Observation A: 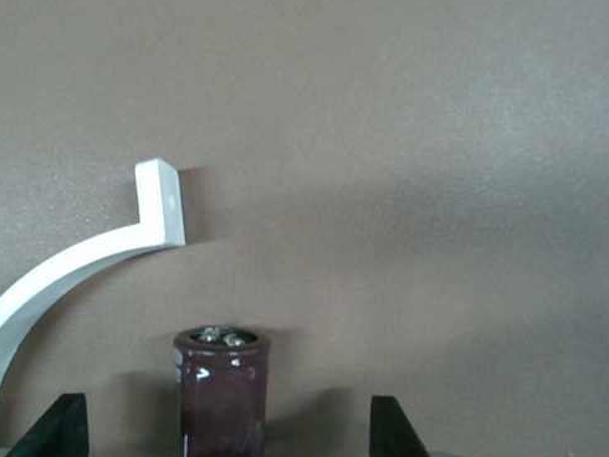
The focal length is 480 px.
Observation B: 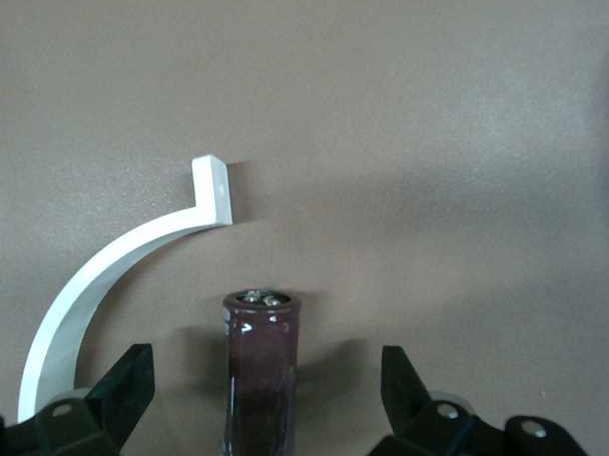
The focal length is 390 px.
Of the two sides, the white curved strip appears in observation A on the left.
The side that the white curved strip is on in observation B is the left.
